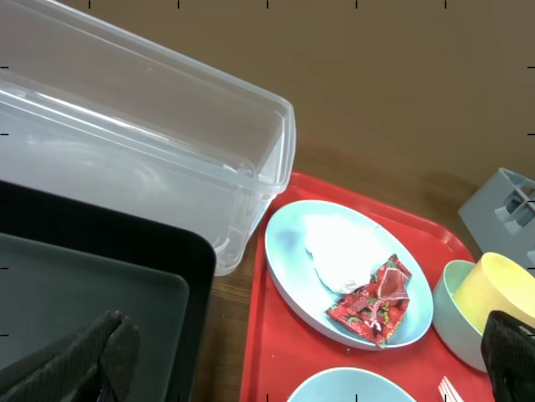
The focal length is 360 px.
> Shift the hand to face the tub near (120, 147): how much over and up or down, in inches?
left by 4.8, then up by 0.1
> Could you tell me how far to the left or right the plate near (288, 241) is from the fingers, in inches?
left by 0.9
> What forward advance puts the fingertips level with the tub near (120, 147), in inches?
6.0
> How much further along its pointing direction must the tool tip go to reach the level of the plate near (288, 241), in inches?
9.7
